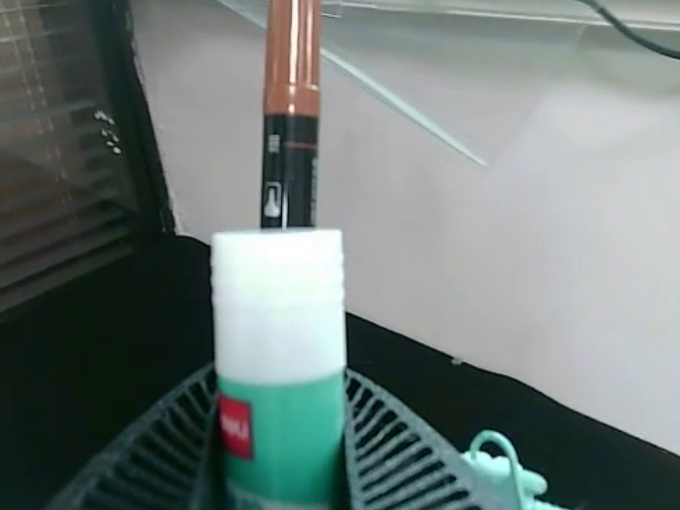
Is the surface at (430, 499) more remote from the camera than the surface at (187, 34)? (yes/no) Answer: no
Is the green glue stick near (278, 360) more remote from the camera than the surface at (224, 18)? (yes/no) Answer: no
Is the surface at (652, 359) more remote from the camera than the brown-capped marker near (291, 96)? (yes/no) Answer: yes
